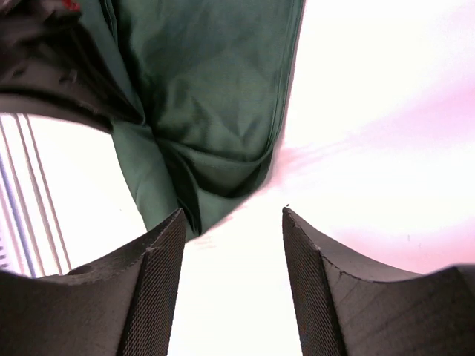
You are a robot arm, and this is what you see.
> The gripper must shift which way to line up with the napkin located at [216, 111], left or right?
left
> Tell me the along-axis distance from the gripper's tips to the napkin located at [216, 111].
10.4 centimeters
